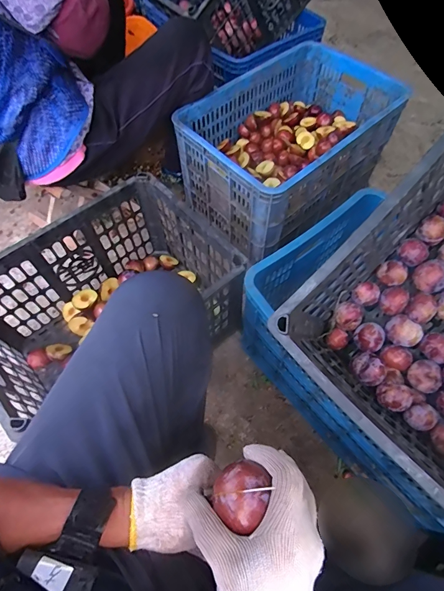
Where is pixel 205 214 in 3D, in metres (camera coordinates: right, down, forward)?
(-0.048, -0.238, 1.030)

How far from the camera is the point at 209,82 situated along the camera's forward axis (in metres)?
0.868

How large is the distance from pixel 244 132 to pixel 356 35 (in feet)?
3.656

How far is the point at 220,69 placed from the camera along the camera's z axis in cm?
101.8

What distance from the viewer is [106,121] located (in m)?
0.746

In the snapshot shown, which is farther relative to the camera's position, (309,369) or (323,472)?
(323,472)

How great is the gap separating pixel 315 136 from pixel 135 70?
522 mm

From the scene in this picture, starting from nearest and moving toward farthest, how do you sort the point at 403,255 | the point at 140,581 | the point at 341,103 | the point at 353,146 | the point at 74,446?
the point at 140,581
the point at 74,446
the point at 403,255
the point at 353,146
the point at 341,103

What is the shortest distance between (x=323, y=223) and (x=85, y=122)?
1.684 ft

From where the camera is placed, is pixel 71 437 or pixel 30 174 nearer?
pixel 71 437

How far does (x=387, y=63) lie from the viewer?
1.534 meters

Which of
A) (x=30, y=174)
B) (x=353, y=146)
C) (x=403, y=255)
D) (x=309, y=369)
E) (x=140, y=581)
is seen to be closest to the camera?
(x=140, y=581)

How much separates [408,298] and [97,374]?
0.534 meters

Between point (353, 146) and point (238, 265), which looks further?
point (353, 146)

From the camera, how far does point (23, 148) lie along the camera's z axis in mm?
689

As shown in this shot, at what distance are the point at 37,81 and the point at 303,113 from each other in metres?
0.763

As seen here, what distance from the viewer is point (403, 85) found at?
880mm

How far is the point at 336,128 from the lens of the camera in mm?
1007

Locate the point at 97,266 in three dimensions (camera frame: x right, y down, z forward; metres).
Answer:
(-0.309, -0.072, 0.869)

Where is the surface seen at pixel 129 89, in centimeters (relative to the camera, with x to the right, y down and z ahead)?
(-19.7, -43.9, 74.5)

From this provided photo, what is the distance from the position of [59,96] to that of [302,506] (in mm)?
774

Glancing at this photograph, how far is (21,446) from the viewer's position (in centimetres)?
43.2

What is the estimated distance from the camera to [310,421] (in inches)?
29.62
